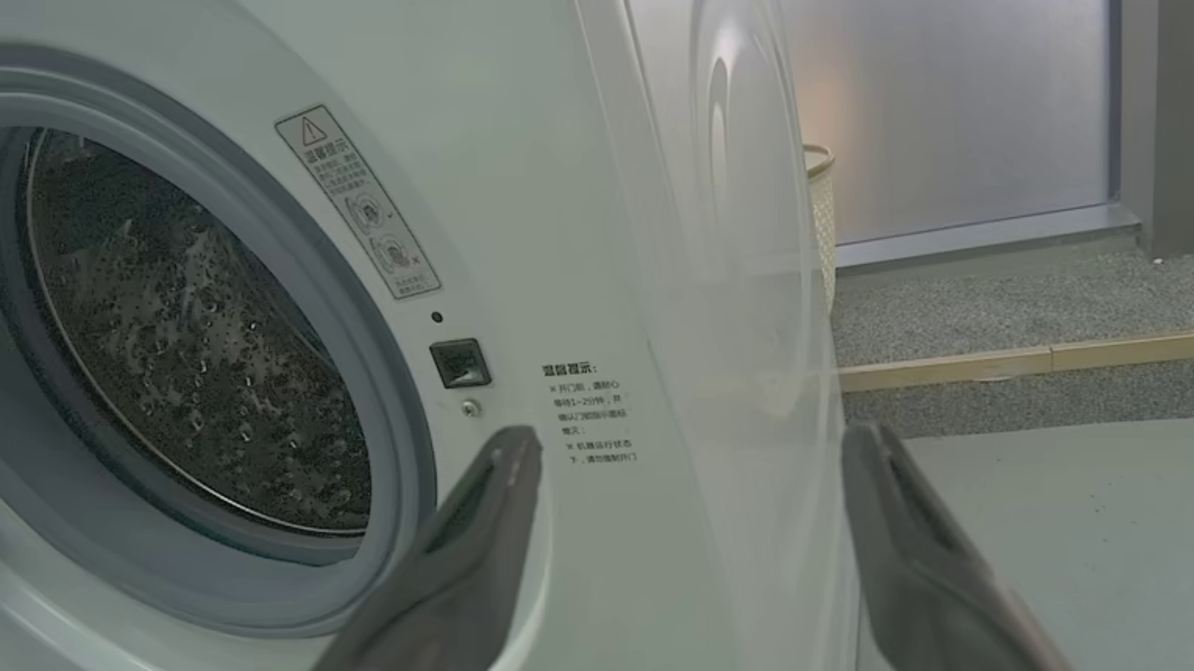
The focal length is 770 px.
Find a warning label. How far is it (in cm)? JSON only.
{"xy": [309, 130], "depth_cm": 28.1}
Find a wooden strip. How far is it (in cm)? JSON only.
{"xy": [1030, 359], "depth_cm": 84.1}
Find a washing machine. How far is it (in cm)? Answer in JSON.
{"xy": [247, 138], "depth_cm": 29.0}
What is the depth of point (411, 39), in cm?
24.0
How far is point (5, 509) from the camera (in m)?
0.440
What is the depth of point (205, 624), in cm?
44.0
